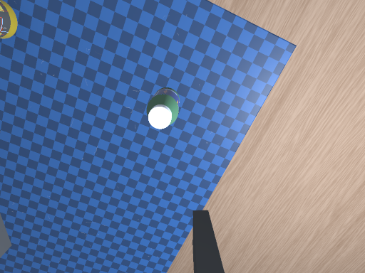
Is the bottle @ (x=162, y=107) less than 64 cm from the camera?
yes
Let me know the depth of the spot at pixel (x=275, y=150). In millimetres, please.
The spot at pixel (x=275, y=150) sits about 1091 mm away.
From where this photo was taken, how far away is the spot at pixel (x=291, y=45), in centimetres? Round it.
Close to 36 cm.
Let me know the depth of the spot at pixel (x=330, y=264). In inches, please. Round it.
The spot at pixel (x=330, y=264) sits about 53 in away.
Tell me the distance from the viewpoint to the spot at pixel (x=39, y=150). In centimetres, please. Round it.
Around 43 cm.
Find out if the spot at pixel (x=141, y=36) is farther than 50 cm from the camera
no
